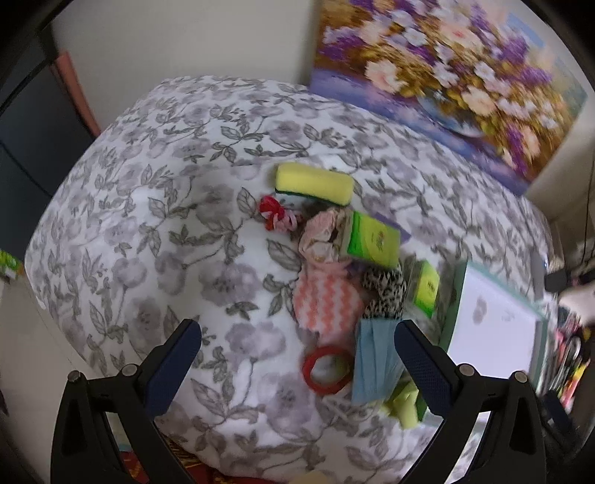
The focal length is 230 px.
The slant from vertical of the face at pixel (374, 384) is 87 deg.
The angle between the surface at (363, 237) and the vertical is 73 deg.
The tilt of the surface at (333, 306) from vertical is 71 deg.
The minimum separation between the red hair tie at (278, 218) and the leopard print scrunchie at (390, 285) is 3.8 inches.
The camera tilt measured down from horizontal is 66 deg.
